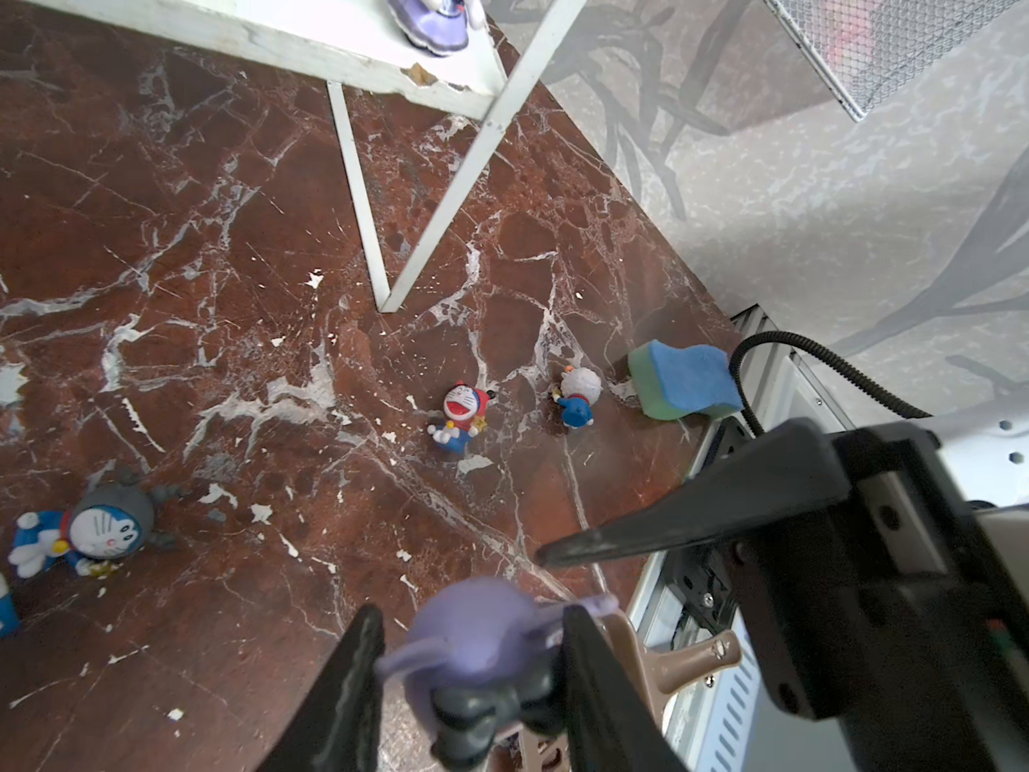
Input: ok so the blue-green sponge and the purple pointed-eared toy, which one is further away from the camera in this shot
Answer in JSON.
Output: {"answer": "blue-green sponge"}
Input: Set the gripper width for the blue-green sponge: how wide is it, in cm? Answer in JSON.
Output: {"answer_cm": 6.1}
